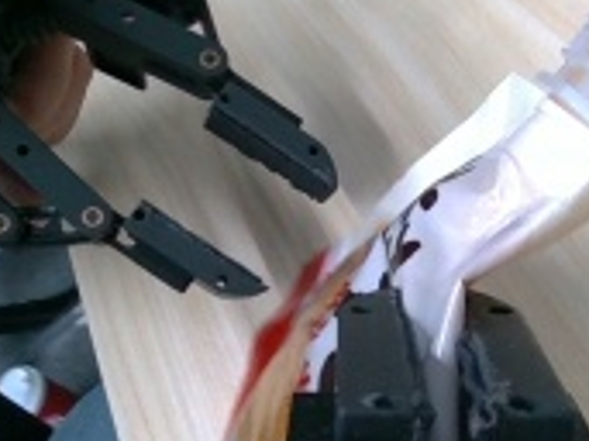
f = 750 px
What margin of depth does pixel x=70, y=284 have over pixel x=63, y=80?
[A] 178.5 cm
[B] 69.2 cm
[C] 111.1 cm
Answer: [C] 111.1 cm
Measure pixel x=63, y=80 to pixel x=249, y=18, straight line.
[A] 5.4 cm
[B] 10.5 cm
Answer: [B] 10.5 cm
What depth does the camera see pixel x=266, y=105 at?
[A] 20.7 cm
[B] 33.4 cm
Answer: [A] 20.7 cm
Pixel x=363, y=87 and pixel x=518, y=204: distance?
[A] 10.3 cm
[B] 6.0 cm
[C] 17.6 cm
Answer: [C] 17.6 cm
Out of pixel x=518, y=204 and pixel x=363, y=87, which one is the farther away?
[A] pixel x=363, y=87
[B] pixel x=518, y=204
Answer: [A] pixel x=363, y=87
Give me the range from the camera to pixel x=480, y=246.
[A] 9.0 cm
[B] 4.7 cm
Answer: [A] 9.0 cm
Depth of pixel x=249, y=18 from the viewer?
[A] 31.9 cm
[B] 47.6 cm
Answer: [A] 31.9 cm
What's the distance between pixel x=266, y=105 and pixel x=70, y=284?
[A] 443.8 cm
[B] 63.5 cm
[C] 121.4 cm
[D] 232.1 cm
Answer: [C] 121.4 cm
